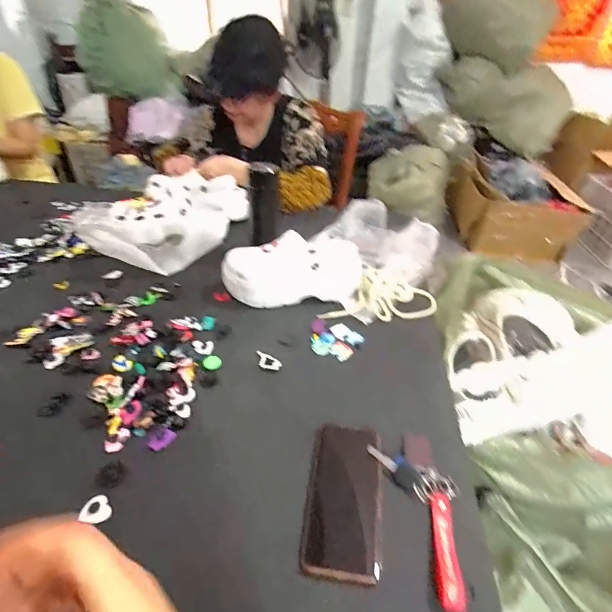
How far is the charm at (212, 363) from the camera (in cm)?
55.0
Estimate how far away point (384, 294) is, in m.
0.646
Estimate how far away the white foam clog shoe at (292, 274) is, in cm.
67.6
